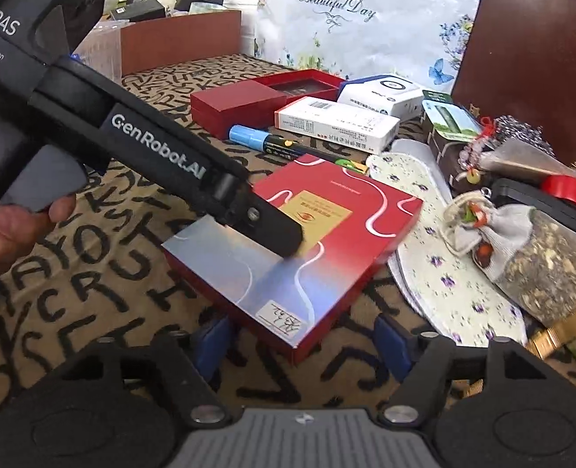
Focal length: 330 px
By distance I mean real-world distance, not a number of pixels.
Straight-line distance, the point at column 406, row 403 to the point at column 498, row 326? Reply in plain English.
Best guess: 0.133 m.
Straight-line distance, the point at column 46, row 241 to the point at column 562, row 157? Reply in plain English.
Best guess: 0.506 m.
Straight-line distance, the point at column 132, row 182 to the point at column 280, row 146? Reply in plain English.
Best guess: 0.129 m.
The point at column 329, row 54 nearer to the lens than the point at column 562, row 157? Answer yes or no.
no
